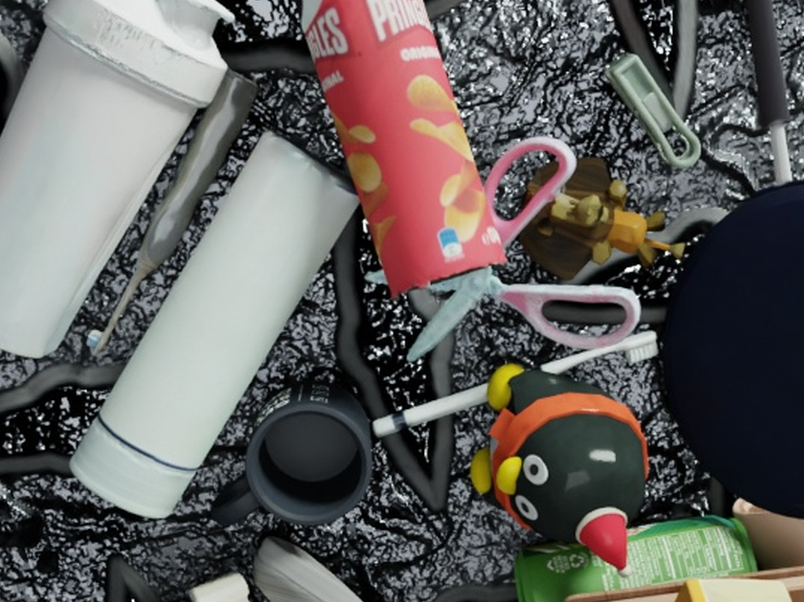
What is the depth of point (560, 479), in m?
0.773
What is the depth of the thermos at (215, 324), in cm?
79.4
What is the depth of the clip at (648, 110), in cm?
82.0
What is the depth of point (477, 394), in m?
0.852
